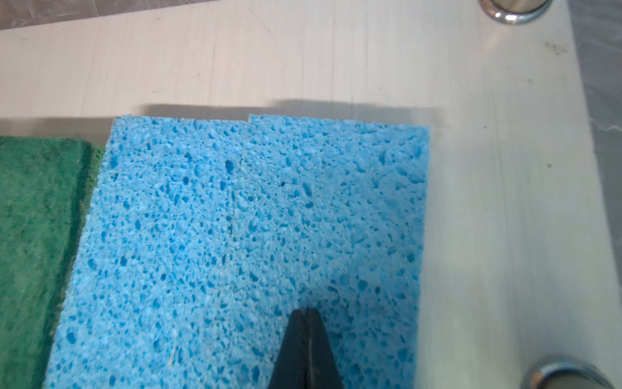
Which has the larger depth value, the shelf located at (x=342, y=57) or the spot at (x=421, y=206)? Between the shelf located at (x=342, y=57) and the spot at (x=421, y=206), the more distant from the lens is the shelf located at (x=342, y=57).
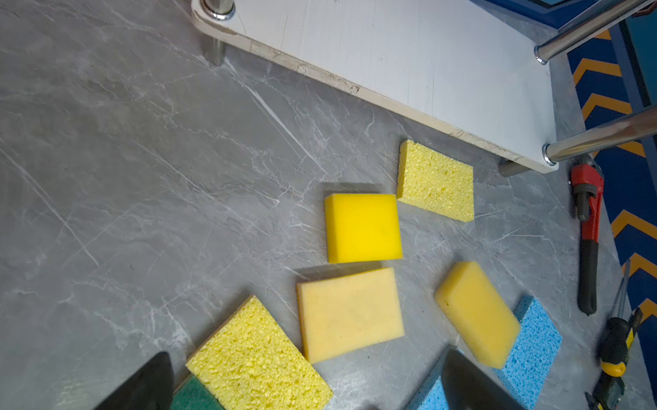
Which has the larger depth value, the spot at (x=449, y=48) or the red wrench located at (x=586, y=206)? Between the spot at (x=449, y=48) and the red wrench located at (x=586, y=206), the more distant from the lens is the red wrench located at (x=586, y=206).
